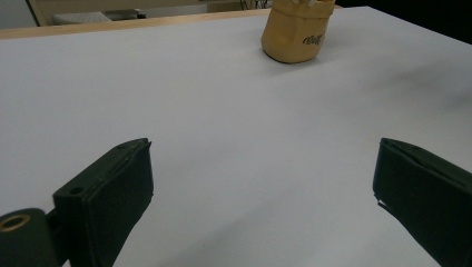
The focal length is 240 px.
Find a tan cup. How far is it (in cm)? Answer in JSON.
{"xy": [292, 40], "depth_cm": 29.9}
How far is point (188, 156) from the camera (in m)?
0.185
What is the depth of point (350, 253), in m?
0.142
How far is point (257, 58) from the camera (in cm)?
32.5
